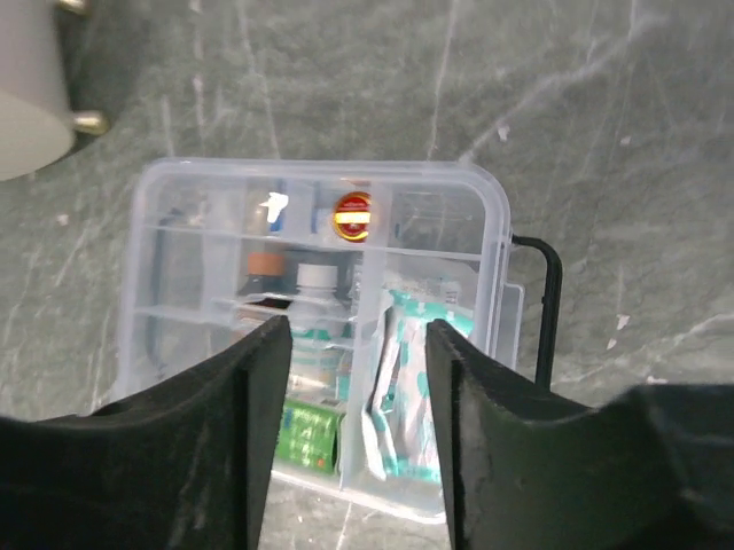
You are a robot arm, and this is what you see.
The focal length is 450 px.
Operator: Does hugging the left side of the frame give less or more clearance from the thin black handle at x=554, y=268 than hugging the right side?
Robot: More
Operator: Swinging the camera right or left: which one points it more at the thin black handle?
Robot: Right
